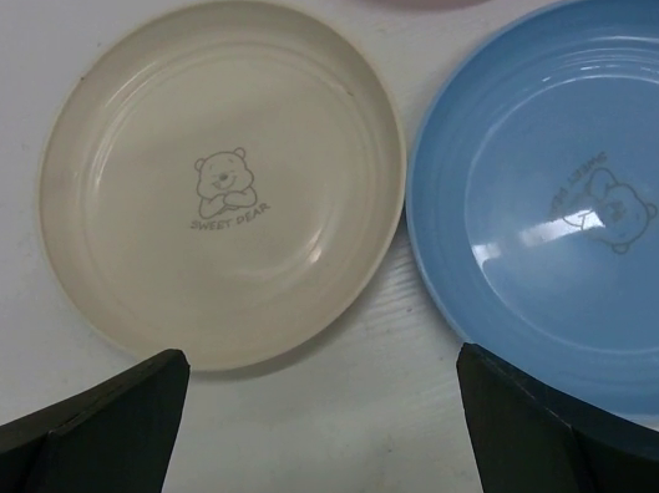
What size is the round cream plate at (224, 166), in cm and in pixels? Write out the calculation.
Actual size ~ 20.5 cm
Opposite edges: (88, 318), (355, 51)
Apparent size = sqrt((355 - 88)**2 + (318 - 51)**2) = 378 px
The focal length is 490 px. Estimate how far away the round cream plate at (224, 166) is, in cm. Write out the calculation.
Depth = focal length * actual size / apparent size = 490 * 20.5 / 378 = 26.6 cm
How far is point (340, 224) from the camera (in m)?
0.262
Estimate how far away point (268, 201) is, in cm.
26.9
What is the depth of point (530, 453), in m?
0.094
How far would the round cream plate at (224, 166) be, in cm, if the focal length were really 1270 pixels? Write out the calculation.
Depth = focal length * actual size / apparent size = 1270 * 20.5 / 378 = 68.9 cm
